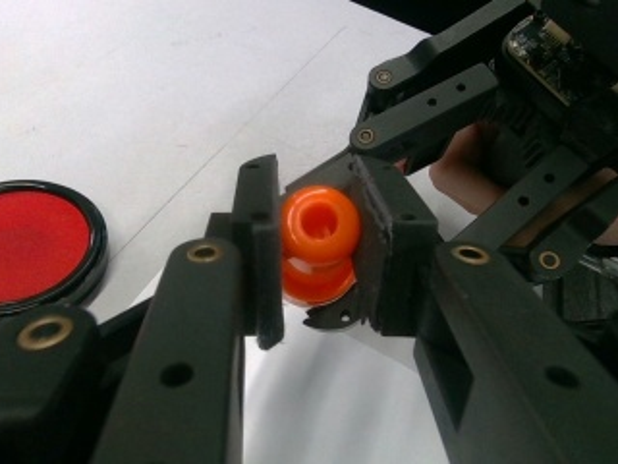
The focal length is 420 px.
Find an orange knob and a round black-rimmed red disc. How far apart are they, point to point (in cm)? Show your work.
Orange knob: at (317, 213), depth ≈ 10.2 cm
Round black-rimmed red disc: at (8, 256), depth ≈ 16.2 cm
Gap in the image plane ≈ 11.7 cm
Depth gap = 16.2 - 10.2 = 6.0 cm
Total distance = √(gap in the image plane² + depth gap²) = √(11.7² + 6.0²) = 13.1 cm
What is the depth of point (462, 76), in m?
0.130
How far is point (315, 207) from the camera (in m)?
0.101
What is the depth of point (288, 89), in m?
0.302
